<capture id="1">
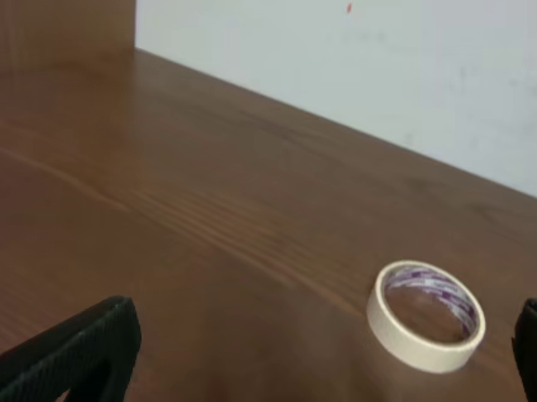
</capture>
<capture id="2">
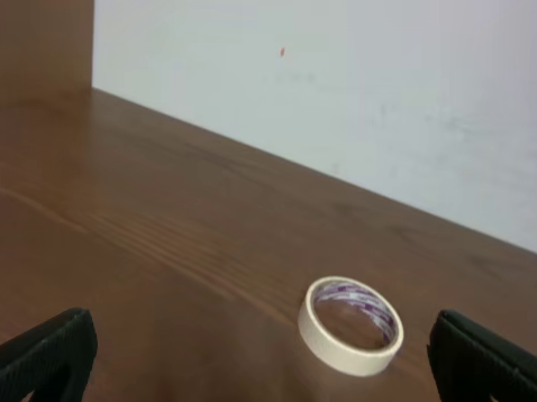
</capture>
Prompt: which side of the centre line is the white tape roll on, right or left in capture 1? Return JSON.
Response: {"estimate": "right"}

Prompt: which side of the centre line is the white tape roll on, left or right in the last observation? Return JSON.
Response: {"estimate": "right"}

